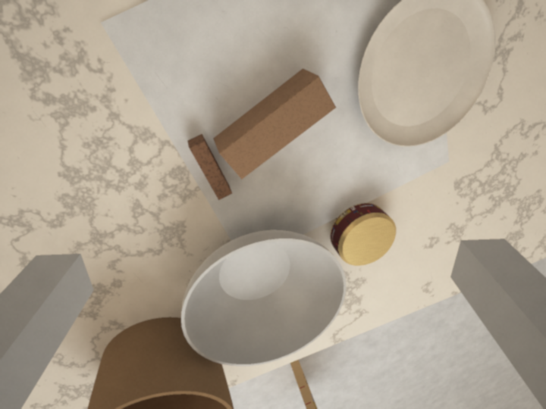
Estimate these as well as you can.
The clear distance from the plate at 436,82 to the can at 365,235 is 8.6 cm.
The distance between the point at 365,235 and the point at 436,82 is 20.3 cm.
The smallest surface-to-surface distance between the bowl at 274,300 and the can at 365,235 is 2.3 cm.
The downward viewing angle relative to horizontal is 56°.
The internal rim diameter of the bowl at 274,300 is 19.6 cm.
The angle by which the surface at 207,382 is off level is 87°.
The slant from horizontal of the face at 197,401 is 85°.
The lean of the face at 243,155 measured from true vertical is 90°.
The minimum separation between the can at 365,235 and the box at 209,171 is 15.6 cm.
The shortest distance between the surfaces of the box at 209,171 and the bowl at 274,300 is 4.7 cm.
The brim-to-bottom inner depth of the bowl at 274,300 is 6.8 cm.
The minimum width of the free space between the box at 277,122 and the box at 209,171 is 0.8 cm.
